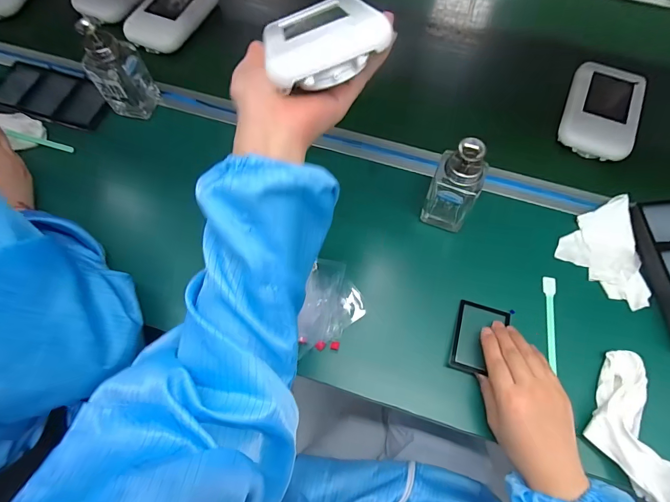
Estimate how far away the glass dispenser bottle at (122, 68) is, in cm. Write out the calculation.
Edges: (78, 19), (150, 117)
Real size ≈ 16.5 cm
Size in the image = √((150 - 78)² + (117 - 19)²) = 122 px
Focal length ≈ 360 px
Distance from the camera = focal length × real size / size in the image = 360 × 16.5 / 122 = 48.7 cm
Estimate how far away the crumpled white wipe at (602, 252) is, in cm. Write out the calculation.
Edges: (611, 198), (637, 310)
Real size ≈ 13.9 cm
Size in the image = √((637 - 611)² + (310 - 198)²) = 115 px
Distance from the camera = focal length × real size / size in the image = 360 × 13.9 / 115 = 43.5 cm
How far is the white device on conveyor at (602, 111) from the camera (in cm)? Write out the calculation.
Edges: (615, 68), (589, 159)
Real size ≈ 13.2 cm
Size in the image = √((615 - 589)² + (159 - 68)²) = 95 px
Distance from the camera = focal length × real size / size in the image = 360 × 13.2 / 95 = 50.0 cm
